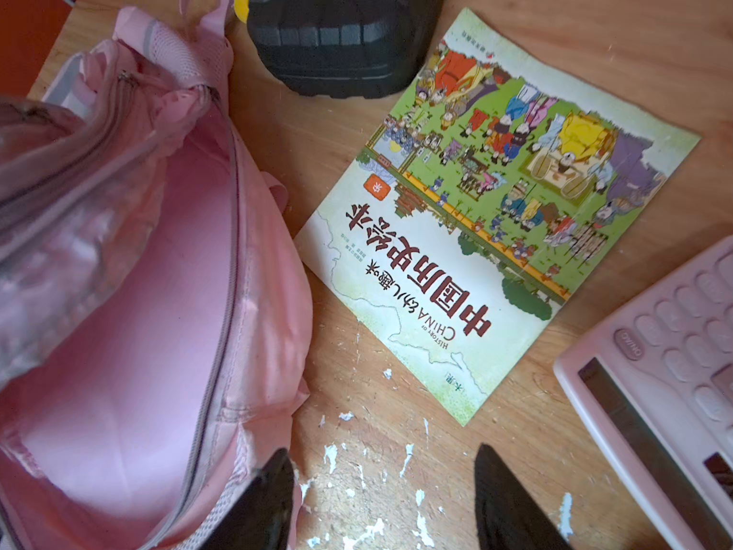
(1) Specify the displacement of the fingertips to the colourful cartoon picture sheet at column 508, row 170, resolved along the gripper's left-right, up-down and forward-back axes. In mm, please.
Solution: I'd say 96 mm right, 46 mm up and 187 mm forward.
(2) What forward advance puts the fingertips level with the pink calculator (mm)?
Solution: 69 mm ahead.
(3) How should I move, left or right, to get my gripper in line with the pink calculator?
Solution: Right, no doubt.
